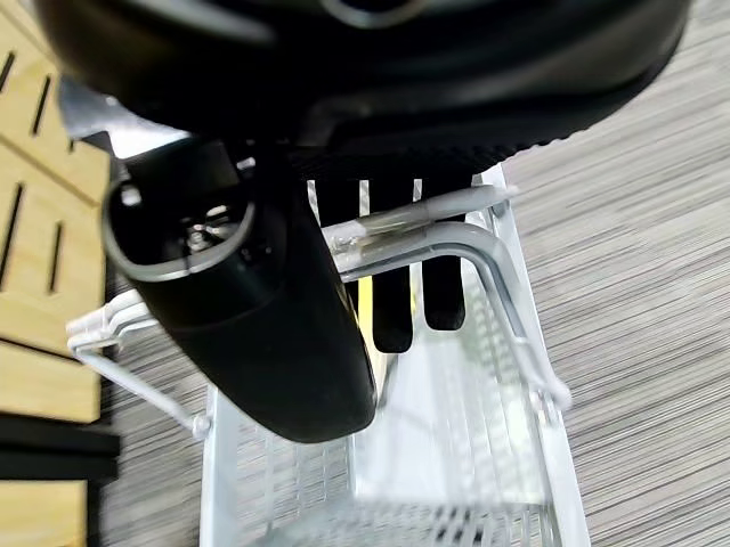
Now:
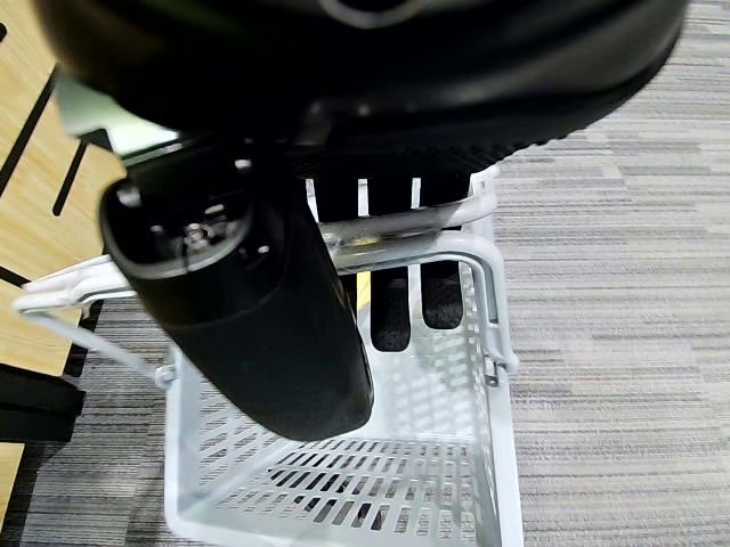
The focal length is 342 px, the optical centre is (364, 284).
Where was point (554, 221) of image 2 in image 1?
hidden
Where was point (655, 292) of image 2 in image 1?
[556, 190]
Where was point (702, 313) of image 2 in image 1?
[601, 191]
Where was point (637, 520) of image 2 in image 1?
[601, 374]
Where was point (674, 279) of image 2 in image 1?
[569, 174]
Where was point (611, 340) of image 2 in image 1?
[531, 240]
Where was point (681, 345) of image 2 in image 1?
[592, 222]
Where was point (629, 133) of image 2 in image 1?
hidden
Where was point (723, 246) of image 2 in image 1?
[603, 132]
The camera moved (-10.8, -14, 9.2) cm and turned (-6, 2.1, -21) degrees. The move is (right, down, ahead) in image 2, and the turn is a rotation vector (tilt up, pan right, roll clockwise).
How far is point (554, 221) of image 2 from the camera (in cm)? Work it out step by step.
Same point in image 1: hidden, so can't triangulate
Estimated depth ≈ 74.1 cm
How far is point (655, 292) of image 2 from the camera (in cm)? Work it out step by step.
Same point in image 1: (556, 190)
Lens distortion: small
Corrected for the turn = (556, 190) rotated by (6, -2.1, 21) degrees = (572, 228)
Parallax in x = 572 - 655 = -83 px
Pixels from centre = 572 - 364 = 208 px
Depth = (focal length * move right - pixels from centre * move ahead) / parallax = (342 * (-10.8) - 208 * 9.2) / (-83) = (-3693.6 - 1913.6) / (-83) = -5607.2 / (-83) = 67.6 cm
